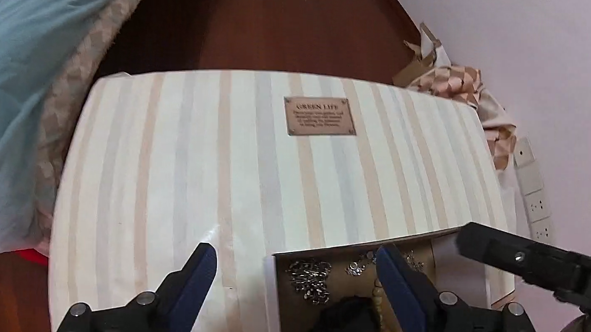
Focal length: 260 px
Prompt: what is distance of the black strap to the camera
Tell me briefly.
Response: Roughly 156 millimeters from the viewpoint.

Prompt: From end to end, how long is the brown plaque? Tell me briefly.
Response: Somewhere around 75 millimeters.

